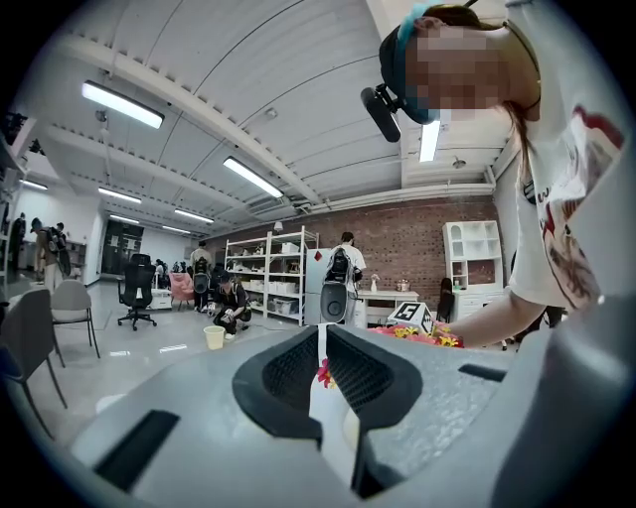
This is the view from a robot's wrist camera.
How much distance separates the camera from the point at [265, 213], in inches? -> Close to 157.5in.
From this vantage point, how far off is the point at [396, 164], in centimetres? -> Roughly 230.1cm from the viewpoint.
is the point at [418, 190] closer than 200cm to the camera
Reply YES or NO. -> NO
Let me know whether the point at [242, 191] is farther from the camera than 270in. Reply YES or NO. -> NO
